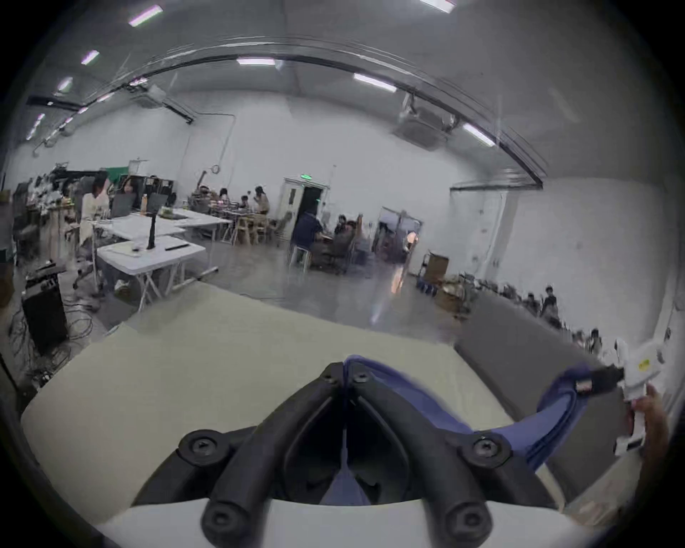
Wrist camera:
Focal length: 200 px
Pixel <374, 292> or pixel <515, 247>, which one's closer?
[A] pixel <374, 292>
[B] pixel <515, 247>
A
Pixel <281, 186> and pixel <374, 292>: distance?
[A] 15 feet
[B] 31 feet
[C] 7 feet
A
Taking depth into account, what's the distance between pixel <515, 247> and pixel <182, 250>?
[A] 45 feet
[B] 28 feet
B
What's the depth of pixel <192, 366> in this frame?
[A] 2 feet
[B] 1 foot
A
what depth is pixel <182, 250> at
Round it.
3 feet
5 feet — is pixel <291, 288> closer than that to the camera?
[A] No
[B] Yes
A
